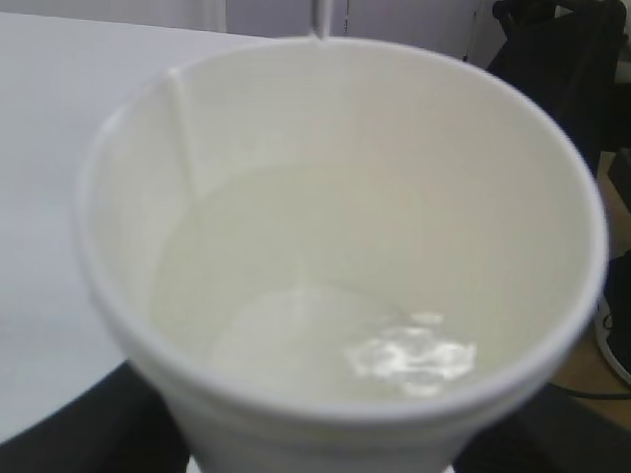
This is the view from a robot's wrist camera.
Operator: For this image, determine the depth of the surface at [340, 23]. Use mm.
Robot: About 1549 mm.
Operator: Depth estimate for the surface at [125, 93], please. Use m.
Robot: About 0.480 m.
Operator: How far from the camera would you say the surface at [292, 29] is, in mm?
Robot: About 1502 mm.
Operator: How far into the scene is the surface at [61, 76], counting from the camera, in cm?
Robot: About 49.7 cm.
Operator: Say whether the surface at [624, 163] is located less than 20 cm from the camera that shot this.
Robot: No.
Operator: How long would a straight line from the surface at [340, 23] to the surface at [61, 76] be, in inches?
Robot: About 47.6 in.
